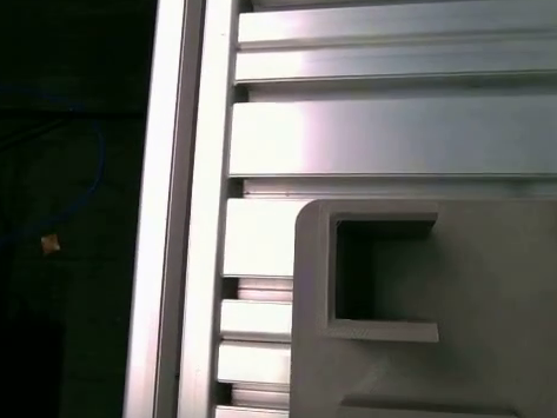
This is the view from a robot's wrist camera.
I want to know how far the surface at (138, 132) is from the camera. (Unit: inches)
43.7 in
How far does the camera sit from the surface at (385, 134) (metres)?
0.167 m
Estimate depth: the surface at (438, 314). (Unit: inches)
5.2 in
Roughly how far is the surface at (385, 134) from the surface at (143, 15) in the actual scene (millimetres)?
1150 mm
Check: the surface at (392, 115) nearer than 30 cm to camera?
yes
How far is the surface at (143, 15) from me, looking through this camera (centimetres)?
116.9 cm
